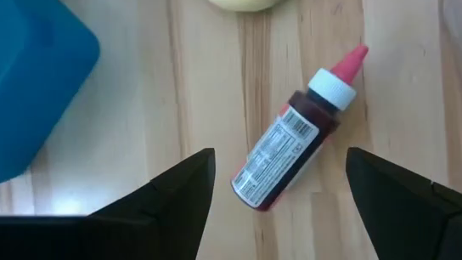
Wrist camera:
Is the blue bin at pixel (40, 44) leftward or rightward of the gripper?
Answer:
left
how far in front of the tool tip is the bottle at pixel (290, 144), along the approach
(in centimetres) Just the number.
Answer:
4.0
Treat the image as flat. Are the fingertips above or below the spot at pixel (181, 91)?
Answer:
below
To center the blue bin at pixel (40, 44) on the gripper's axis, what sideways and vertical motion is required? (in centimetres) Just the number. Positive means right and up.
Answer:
-15.3, 3.4
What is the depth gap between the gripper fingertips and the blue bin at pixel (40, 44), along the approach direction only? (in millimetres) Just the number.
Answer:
85
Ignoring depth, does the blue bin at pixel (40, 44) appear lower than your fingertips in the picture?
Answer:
no
